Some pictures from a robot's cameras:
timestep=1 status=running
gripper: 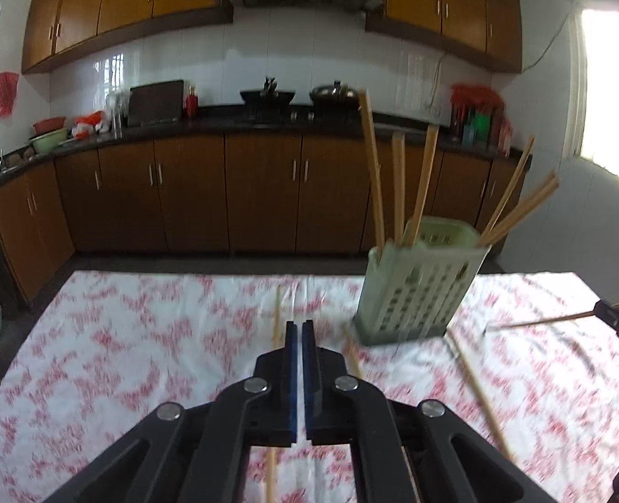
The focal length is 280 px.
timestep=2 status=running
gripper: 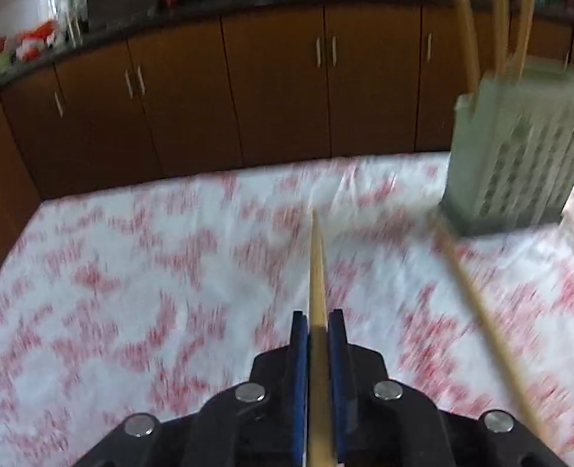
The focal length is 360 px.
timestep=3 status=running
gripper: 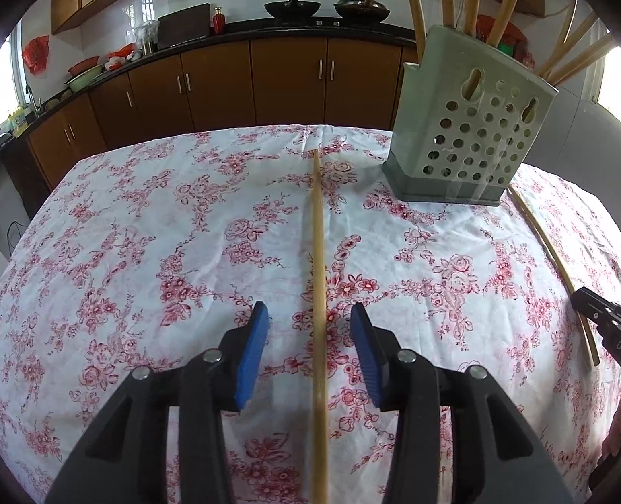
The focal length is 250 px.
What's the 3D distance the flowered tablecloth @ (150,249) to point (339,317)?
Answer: 14 cm.
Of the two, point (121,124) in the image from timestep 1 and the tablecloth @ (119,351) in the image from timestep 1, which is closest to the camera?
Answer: The tablecloth @ (119,351) in the image from timestep 1.
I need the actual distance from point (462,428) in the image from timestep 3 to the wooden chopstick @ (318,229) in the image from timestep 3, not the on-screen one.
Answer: 14 cm.
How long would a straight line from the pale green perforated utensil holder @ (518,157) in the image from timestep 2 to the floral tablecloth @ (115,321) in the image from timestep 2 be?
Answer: 34 cm.
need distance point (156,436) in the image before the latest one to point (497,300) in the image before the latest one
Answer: 25 cm.
